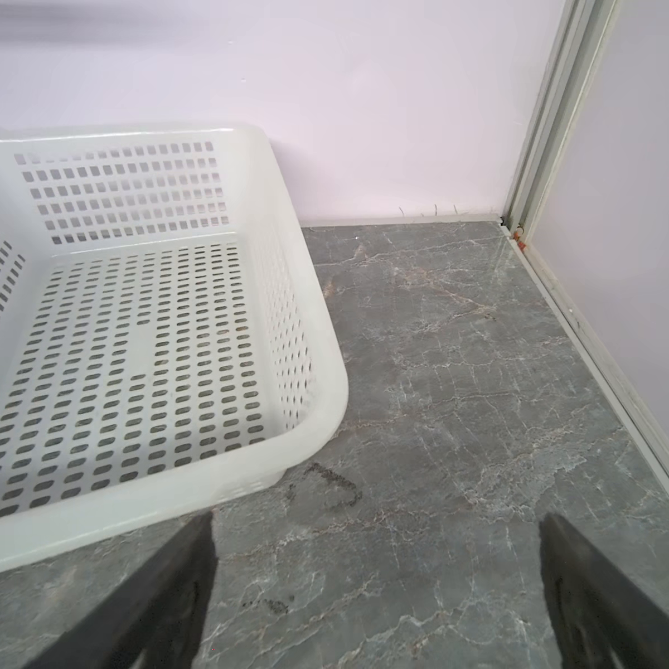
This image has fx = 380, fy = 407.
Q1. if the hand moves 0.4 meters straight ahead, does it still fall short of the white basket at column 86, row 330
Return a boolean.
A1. false

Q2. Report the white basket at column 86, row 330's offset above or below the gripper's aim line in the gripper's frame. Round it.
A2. down: 0.06 meters

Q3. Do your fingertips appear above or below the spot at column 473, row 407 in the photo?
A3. below

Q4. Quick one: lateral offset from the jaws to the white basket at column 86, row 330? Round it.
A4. left: 0.24 meters

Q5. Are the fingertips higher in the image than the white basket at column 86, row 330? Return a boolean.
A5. false

